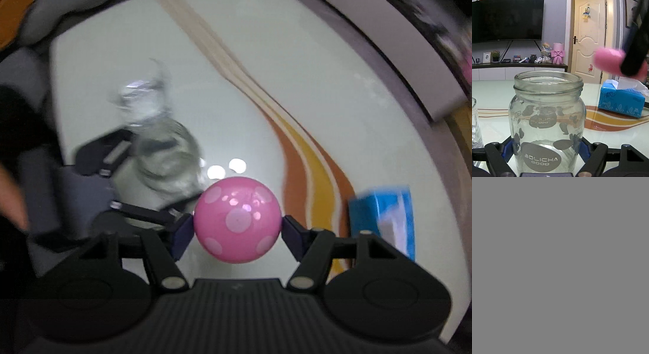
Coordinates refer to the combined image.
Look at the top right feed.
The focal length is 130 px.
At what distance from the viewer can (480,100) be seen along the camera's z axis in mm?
311

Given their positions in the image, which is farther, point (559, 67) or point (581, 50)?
point (581, 50)

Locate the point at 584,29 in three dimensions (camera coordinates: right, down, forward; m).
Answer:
(0.516, -1.251, 2.570)

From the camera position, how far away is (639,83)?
0.294 metres

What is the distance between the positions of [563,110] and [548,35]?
7.047 ft

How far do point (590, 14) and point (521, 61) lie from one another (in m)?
1.829

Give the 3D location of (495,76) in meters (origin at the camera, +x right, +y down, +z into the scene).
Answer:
(-0.893, -0.184, 1.679)

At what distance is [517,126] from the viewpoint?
0.084 meters

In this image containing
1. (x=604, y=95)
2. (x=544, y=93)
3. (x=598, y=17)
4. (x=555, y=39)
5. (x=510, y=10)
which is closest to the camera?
(x=544, y=93)

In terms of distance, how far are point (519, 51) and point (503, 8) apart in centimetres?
78.8

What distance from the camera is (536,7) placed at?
1.760 metres

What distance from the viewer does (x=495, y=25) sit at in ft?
5.599

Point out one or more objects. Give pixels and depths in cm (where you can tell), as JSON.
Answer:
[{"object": "blue tissue box", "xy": [621, 98], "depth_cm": 29.7}, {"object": "clear BOLICHA jar", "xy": [547, 125]}]

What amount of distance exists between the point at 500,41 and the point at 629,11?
9.226ft

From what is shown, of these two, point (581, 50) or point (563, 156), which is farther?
point (581, 50)

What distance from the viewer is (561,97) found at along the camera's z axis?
0.251 feet

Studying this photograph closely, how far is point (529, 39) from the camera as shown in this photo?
1892mm

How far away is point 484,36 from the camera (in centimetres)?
171.2
